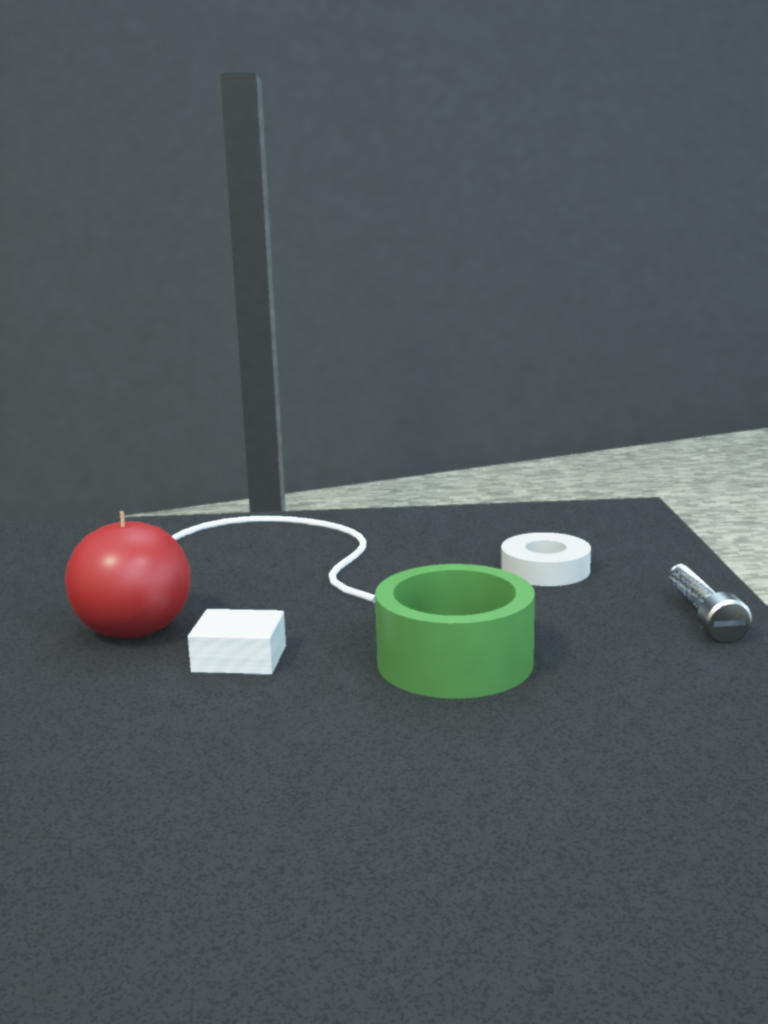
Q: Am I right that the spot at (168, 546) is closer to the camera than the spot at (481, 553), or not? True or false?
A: True
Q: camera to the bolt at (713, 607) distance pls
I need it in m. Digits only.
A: 0.684
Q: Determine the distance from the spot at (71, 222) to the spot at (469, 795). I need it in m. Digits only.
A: 2.942
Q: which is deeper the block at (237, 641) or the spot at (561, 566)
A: spot at (561, 566)
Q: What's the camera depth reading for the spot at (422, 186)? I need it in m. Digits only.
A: 3.510
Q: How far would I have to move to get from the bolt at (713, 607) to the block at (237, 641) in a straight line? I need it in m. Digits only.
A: 0.302
